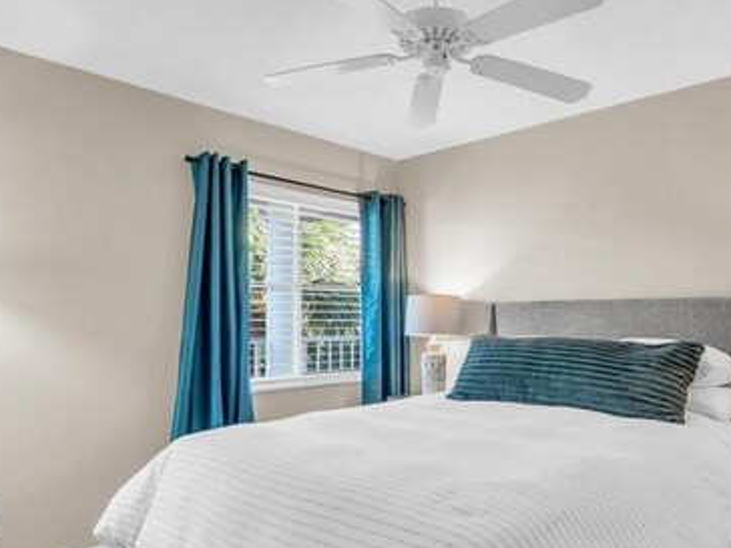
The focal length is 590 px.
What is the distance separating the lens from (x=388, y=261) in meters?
4.49

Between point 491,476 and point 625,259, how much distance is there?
218 centimetres

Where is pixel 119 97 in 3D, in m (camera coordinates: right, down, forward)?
(-1.26, -0.91, 3.38)

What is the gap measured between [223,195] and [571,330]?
2169 millimetres

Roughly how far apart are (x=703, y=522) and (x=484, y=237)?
265cm

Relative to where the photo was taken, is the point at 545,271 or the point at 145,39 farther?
the point at 545,271

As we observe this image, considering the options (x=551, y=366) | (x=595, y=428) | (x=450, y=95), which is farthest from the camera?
(x=450, y=95)

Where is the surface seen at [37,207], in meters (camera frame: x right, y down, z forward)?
(-1.54, -0.30, 3.09)

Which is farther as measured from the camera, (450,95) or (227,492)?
(450,95)

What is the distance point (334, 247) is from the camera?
4419 mm

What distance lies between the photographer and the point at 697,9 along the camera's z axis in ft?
7.63

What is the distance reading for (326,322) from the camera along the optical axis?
14.2 ft

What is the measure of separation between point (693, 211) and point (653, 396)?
1.22 m

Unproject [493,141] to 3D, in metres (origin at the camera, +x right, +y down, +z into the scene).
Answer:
(0.89, -0.90, 4.08)

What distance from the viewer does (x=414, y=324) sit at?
402 centimetres

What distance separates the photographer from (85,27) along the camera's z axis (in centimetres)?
280

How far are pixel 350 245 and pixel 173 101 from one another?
153 centimetres

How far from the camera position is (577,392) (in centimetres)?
254

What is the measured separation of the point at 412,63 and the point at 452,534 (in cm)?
240

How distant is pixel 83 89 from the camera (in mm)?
3266

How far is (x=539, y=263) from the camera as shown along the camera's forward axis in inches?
147

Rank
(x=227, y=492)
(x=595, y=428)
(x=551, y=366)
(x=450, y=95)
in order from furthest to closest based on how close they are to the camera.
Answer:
1. (x=450, y=95)
2. (x=551, y=366)
3. (x=595, y=428)
4. (x=227, y=492)

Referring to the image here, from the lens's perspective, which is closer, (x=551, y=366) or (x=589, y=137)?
(x=551, y=366)
